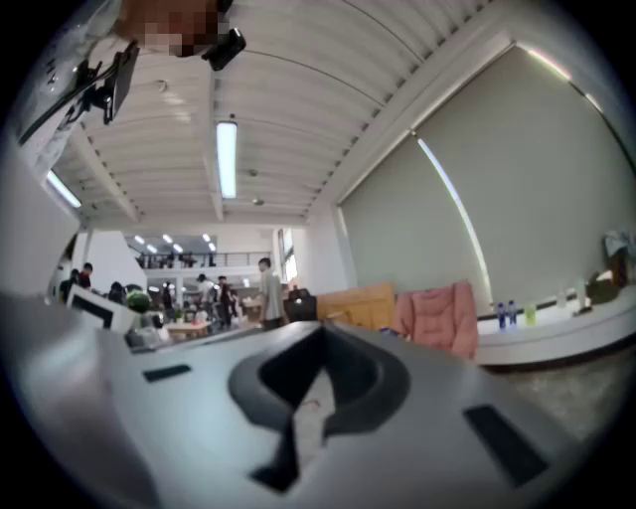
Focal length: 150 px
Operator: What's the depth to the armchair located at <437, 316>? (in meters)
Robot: I'd say 0.94 m.
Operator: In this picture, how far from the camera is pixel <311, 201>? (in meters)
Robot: Roughly 3.04 m.
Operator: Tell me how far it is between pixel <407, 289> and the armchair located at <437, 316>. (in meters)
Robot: They're about 0.66 m apart.
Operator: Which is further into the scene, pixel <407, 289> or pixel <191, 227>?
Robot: Pixel <191, 227>, I'd say.
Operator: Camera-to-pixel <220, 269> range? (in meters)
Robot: 4.16 m or so.
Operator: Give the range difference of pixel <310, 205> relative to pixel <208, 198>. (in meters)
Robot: Just about 0.96 m.
